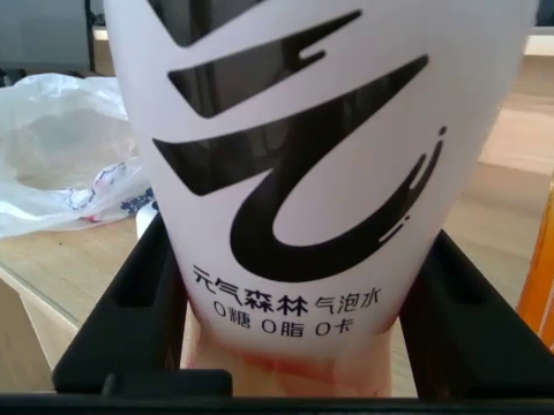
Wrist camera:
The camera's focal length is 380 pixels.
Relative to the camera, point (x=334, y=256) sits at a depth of 0.069 m.
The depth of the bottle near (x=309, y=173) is 0.059 m.
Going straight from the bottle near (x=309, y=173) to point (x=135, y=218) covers 0.408 m.
